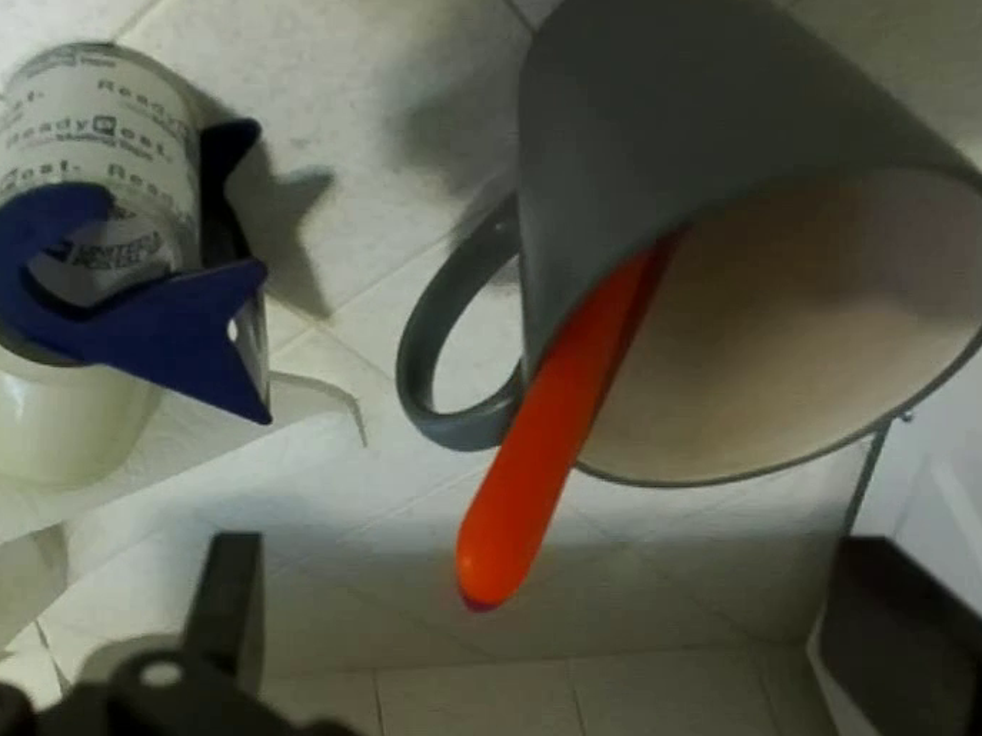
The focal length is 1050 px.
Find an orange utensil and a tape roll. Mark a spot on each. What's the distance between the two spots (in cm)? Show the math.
Orange utensil: at (523, 485), depth: about 19.6 cm
Tape roll: at (97, 116), depth: about 23.6 cm
Offset in the image plane: about 12.1 cm
Depth offset = 23.6 - 19.6 = 4.0 cm
Total distance = sqrt(offset in the image plane^2 + depth offset^2) = sqrt(12.1^2 + 4.0^2) = 12.7 cm
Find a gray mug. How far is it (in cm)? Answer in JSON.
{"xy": [713, 137], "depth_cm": 19.1}
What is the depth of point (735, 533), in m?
0.484
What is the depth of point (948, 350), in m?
0.226
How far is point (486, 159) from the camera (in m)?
0.291
